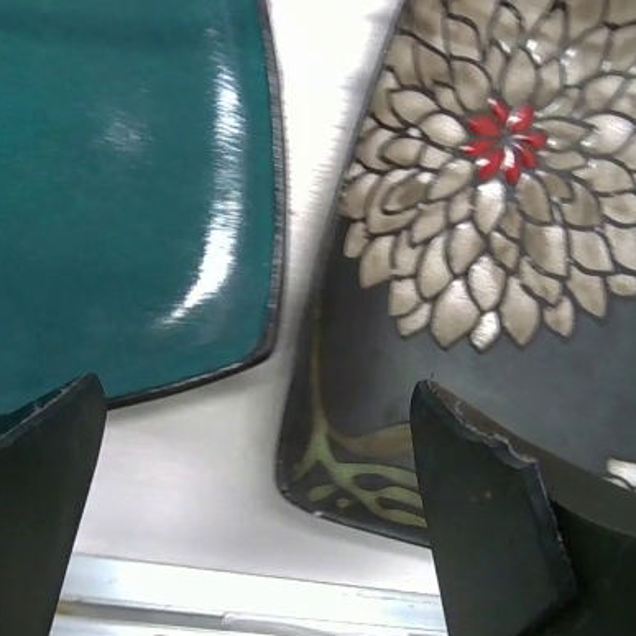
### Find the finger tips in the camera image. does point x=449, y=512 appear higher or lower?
lower

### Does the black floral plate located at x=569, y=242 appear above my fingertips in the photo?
yep

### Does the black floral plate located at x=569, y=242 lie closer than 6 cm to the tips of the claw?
nope

